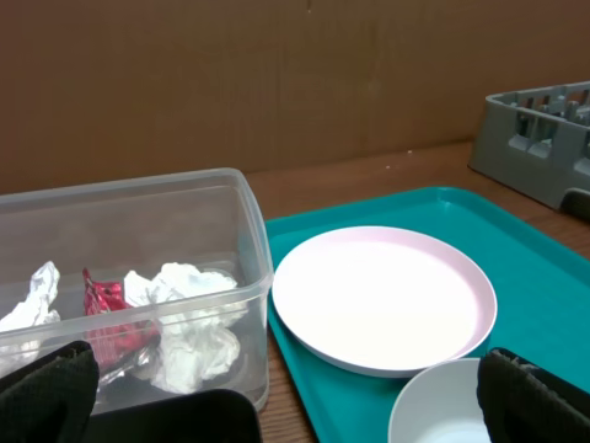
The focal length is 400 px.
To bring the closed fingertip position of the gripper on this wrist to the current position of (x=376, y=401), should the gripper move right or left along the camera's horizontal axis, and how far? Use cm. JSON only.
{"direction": "right", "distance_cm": 5.8}

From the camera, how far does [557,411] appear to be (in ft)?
0.23

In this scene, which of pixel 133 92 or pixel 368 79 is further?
pixel 368 79

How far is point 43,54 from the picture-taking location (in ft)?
1.56

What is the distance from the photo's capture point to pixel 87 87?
50.7cm

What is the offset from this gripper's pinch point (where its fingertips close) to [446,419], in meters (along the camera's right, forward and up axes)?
(0.094, 0.145, -0.085)

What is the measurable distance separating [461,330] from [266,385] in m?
0.16

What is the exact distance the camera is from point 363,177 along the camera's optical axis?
59.1 cm

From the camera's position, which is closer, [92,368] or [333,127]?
[92,368]

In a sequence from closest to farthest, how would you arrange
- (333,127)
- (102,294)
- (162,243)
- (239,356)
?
1. (239,356)
2. (102,294)
3. (162,243)
4. (333,127)

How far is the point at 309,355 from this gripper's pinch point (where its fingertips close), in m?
0.22

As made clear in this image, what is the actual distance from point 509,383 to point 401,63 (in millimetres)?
601

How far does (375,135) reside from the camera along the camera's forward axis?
652mm

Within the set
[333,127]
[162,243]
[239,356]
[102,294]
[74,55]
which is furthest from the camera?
[333,127]

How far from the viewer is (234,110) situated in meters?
0.57

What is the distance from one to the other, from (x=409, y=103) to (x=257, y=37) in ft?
0.87

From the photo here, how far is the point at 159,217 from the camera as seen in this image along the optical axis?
36.4 cm

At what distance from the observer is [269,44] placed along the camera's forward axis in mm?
540

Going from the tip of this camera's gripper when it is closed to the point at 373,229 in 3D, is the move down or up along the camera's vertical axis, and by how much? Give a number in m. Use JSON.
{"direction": "up", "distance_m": 0.026}

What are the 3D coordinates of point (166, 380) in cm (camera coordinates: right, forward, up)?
(-8.8, 27.0, -10.9)

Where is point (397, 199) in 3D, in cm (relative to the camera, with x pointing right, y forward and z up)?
(12.7, 49.8, 2.7)

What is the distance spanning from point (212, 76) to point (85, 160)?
8.33 inches

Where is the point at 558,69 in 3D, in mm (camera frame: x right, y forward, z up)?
(458, 694, 264)

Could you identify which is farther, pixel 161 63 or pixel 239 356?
pixel 161 63

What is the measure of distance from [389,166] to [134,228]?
40.3 centimetres

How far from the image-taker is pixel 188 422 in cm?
23.5

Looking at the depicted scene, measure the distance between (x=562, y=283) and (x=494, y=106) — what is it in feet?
0.93
